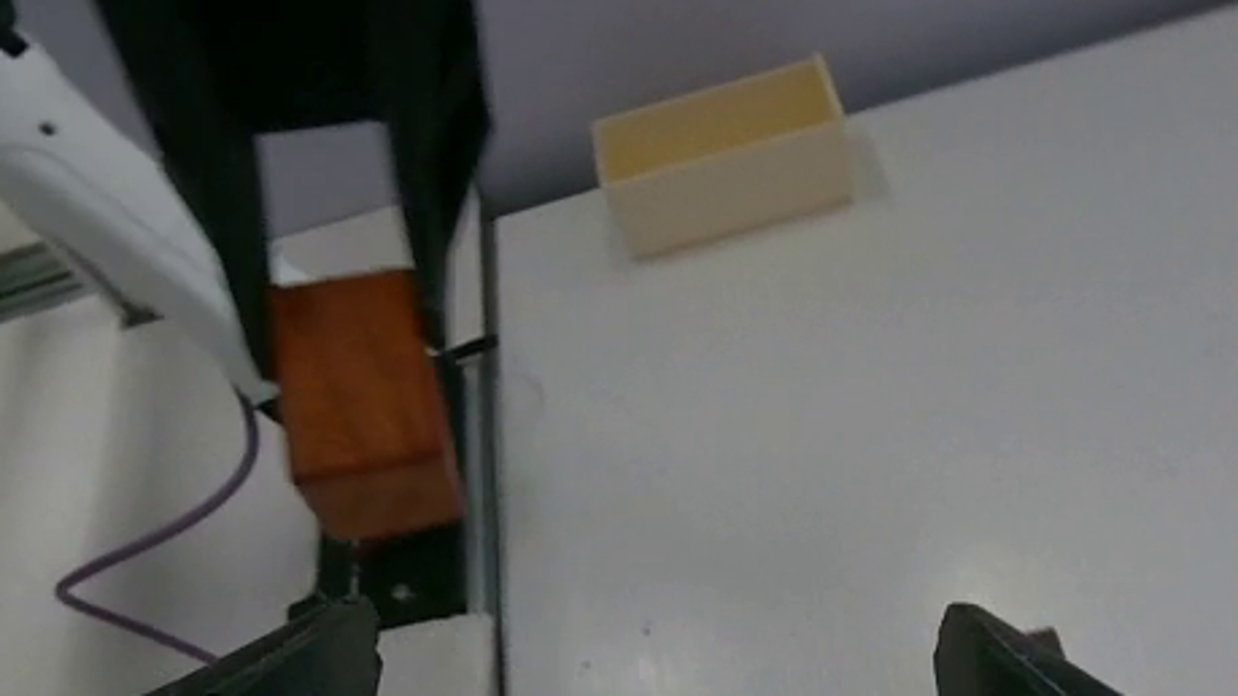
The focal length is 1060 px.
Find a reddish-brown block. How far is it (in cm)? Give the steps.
Position in the image: (376, 470)
Endpoints: (336, 280), (388, 539)
Size in pixels = sqrt((388 - 336)**2 + (539 - 280)**2) = 264 px
True size ~ 5.5 cm
Depth = focal length * true size / size in pixels = 1060 * 5.5 / 264 = 22.1 cm
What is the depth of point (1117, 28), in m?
0.82
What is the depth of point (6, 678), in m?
0.70
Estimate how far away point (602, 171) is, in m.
0.73
